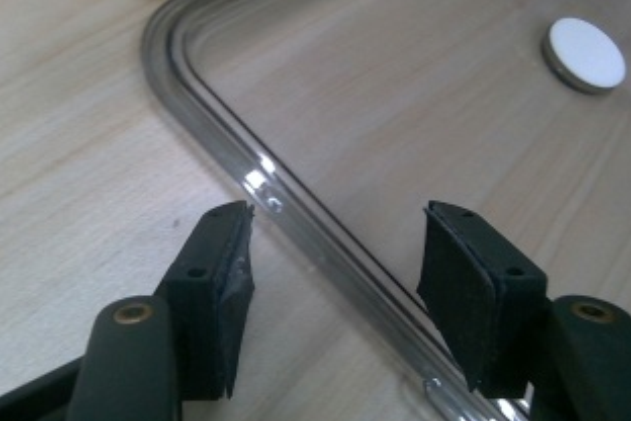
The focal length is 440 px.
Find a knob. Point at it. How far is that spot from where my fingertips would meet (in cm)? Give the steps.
Where the fingertips would meet: at (332, 237), depth ≈ 11.4 cm
Knob: at (583, 55), depth ≈ 17.7 cm
Forward = object depth − fingertip depth = 17.7 − 11.4 = 6.3 cm
Right of the fingertips ≈ 10.7 cm
Down from the fingertips ≈ -7.0 cm
Straight-line distance = √(forward² + right² + down²) = √(6.3² + 10.7² + (-7.0)²) = 14.3 cm
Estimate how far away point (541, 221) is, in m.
0.145
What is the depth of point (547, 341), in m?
0.065
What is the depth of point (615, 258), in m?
0.147
